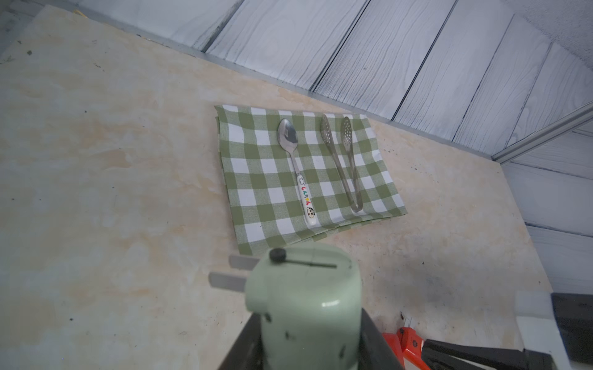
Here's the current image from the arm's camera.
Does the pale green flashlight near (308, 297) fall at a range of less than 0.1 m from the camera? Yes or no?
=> Yes
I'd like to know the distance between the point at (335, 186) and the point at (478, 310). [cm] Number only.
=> 36.2
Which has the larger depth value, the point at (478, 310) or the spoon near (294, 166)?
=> point at (478, 310)
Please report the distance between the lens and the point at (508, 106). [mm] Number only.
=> 508
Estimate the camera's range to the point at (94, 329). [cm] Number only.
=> 20.3
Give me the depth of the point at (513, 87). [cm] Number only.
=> 46.7
